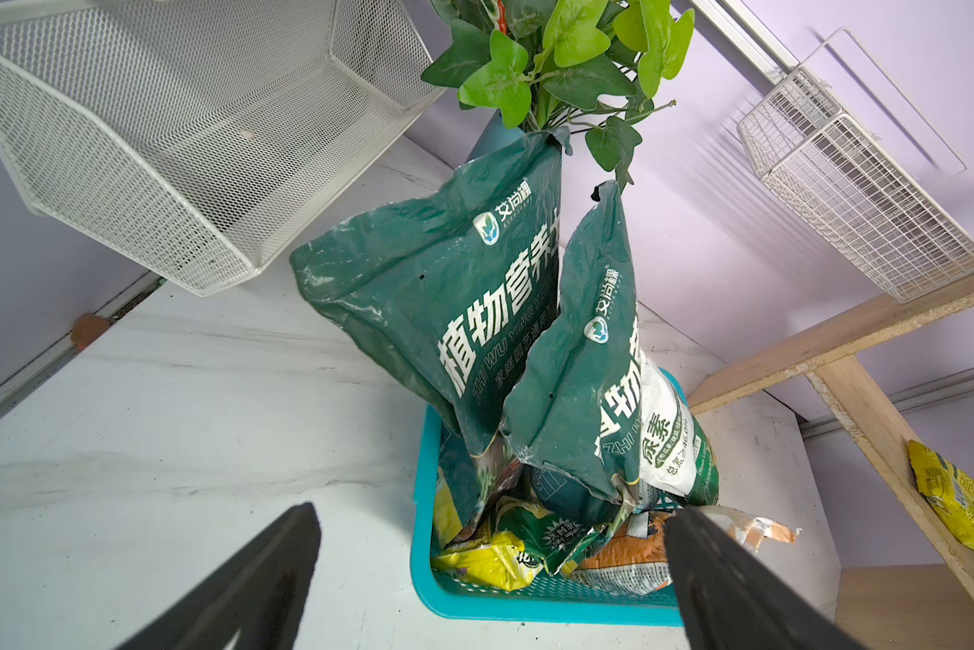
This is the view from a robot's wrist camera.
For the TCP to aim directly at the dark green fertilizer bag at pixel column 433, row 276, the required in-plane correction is 32 millimetres to the left and 28 millimetres up.
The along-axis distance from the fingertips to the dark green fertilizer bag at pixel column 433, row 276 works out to 101 millimetres.
